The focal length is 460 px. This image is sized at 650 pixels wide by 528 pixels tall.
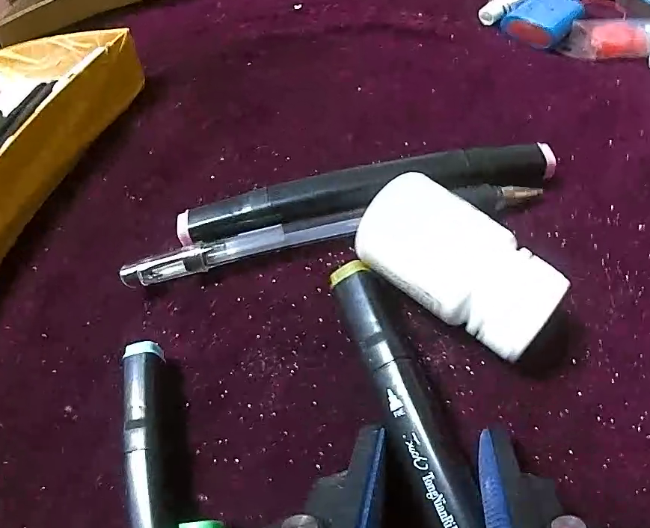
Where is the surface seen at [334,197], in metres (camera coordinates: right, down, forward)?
(0.003, -0.024, 0.163)

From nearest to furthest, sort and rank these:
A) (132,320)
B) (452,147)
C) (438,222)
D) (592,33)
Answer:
(438,222)
(132,320)
(452,147)
(592,33)

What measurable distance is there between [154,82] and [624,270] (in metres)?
0.277

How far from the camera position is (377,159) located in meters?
0.190

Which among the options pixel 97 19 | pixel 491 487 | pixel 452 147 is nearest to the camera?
pixel 491 487

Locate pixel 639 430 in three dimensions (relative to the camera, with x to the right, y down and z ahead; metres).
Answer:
(0.096, 0.050, 0.111)

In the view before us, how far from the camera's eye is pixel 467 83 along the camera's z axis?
0.217m

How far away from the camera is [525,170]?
16.5cm

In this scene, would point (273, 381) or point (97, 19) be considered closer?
point (273, 381)

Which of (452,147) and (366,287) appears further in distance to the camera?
(452,147)

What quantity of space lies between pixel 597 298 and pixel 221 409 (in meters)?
0.132

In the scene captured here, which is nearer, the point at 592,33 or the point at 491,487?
the point at 491,487

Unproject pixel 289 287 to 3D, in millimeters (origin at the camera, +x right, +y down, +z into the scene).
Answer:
(-12, 8, 160)

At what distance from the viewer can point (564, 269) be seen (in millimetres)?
147

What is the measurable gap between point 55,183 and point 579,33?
1.026ft

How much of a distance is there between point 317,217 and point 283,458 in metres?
0.083

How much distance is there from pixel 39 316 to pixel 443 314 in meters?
0.168

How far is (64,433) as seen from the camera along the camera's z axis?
14.2 centimetres

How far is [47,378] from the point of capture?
0.513 ft

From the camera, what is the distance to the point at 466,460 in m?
0.116

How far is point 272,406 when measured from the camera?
137 mm

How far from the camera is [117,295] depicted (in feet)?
0.563

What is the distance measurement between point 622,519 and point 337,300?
0.113 metres
